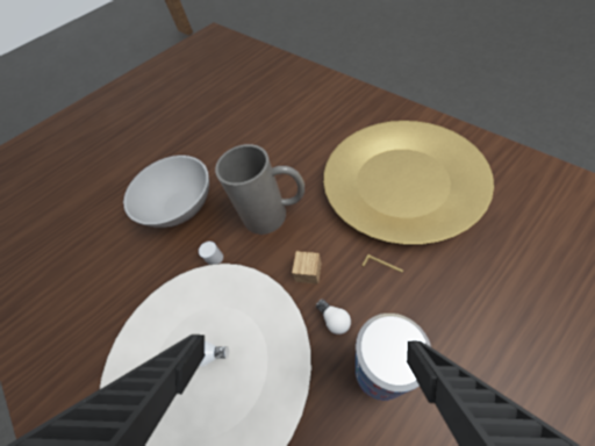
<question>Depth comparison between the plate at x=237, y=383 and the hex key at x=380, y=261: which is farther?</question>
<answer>the hex key</answer>
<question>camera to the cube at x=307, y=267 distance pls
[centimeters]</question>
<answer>37.4 cm</answer>
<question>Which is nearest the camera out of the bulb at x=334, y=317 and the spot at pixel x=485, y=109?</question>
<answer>the bulb at x=334, y=317</answer>
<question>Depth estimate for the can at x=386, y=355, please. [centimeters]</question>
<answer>21.3 cm</answer>
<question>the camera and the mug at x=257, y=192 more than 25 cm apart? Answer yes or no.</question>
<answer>yes</answer>
